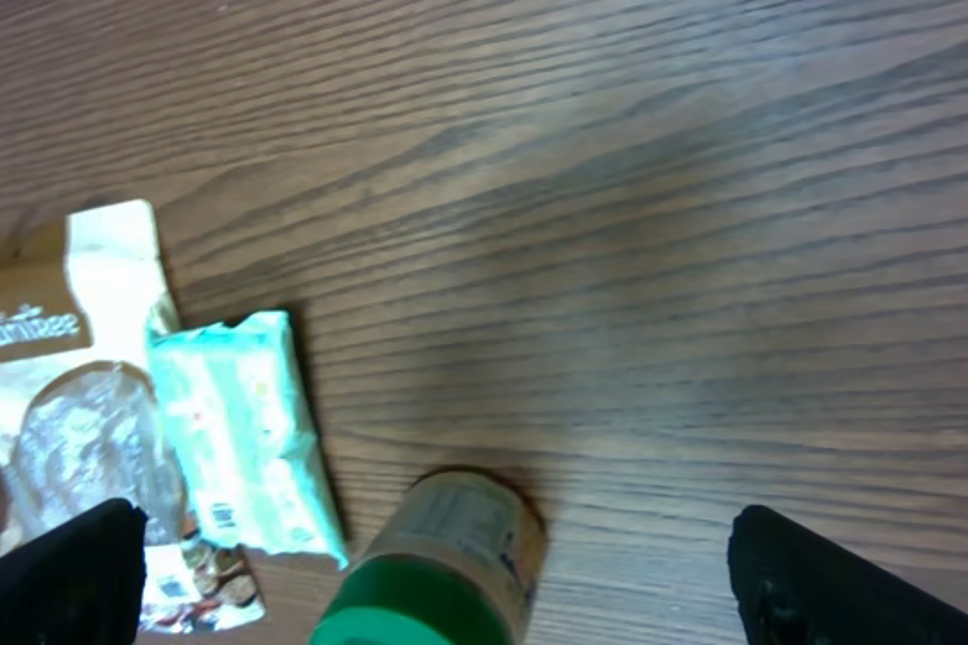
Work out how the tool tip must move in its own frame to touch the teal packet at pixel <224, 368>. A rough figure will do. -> 10 cm to the left, 5 cm down and 14 cm forward.
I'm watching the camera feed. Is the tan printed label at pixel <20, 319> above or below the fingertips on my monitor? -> Above.
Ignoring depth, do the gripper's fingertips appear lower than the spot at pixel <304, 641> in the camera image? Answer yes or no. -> No.
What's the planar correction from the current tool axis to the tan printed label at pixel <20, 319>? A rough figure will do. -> 21 cm to the left and 4 cm down.
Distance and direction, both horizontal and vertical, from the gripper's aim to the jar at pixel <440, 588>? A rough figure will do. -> 0 cm to the left and 8 cm down.
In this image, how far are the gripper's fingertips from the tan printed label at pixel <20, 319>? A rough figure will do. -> About 28 cm.
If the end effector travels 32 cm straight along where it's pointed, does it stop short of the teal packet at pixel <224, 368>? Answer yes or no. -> No.
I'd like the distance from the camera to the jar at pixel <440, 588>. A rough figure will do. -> About 18 cm.
